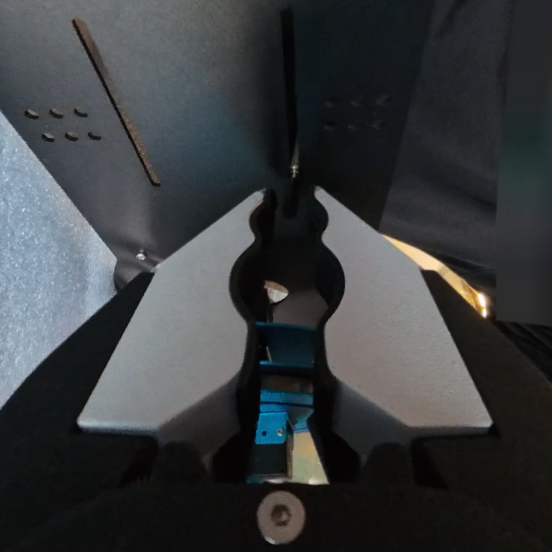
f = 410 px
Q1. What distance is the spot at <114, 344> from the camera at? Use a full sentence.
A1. The spot at <114, 344> lies at roughly 8 cm from the camera.

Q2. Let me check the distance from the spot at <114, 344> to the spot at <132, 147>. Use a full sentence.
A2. The spot at <132, 147> lies at a distance from the spot at <114, 344> of about 9 cm.

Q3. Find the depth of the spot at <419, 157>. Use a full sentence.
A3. From the viewpoint of this photo, the spot at <419, 157> is 34 cm away.

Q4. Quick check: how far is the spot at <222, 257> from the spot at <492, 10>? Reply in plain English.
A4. Straight-line distance, the spot at <222, 257> to the spot at <492, 10>: 32 cm.

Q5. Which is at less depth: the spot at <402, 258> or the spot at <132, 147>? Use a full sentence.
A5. For the spot at <402, 258> versus the spot at <132, 147>, closer to the camera is the spot at <402, 258>.

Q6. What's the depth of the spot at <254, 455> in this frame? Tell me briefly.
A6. The spot at <254, 455> is at a depth of 20 cm.

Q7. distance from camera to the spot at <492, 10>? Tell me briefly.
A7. The spot at <492, 10> is at a depth of 28 cm.

